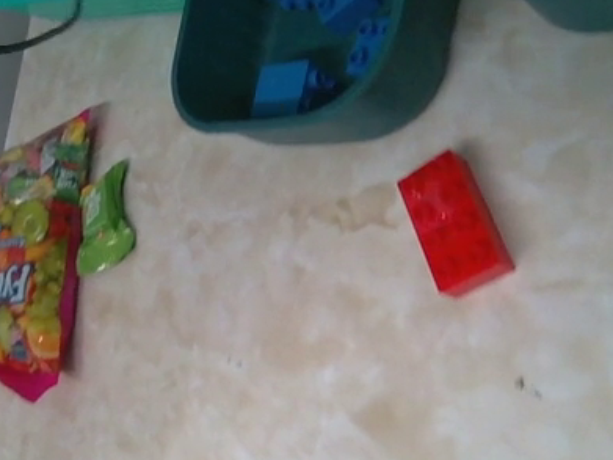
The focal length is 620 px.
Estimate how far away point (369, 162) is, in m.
0.350
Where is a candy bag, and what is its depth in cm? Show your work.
Position in the image: (21, 266)
Opposite edges: (5, 384), (29, 142)
Apparent size = sqrt((29 - 5)^2 + (384 - 142)^2) = 243 px
True size ≈ 22.5 cm
Depth = focal length * true size / apparent size = 620 * 22.5 / 243 = 57.4 cm
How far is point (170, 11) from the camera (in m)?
0.503
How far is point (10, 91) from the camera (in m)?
0.765
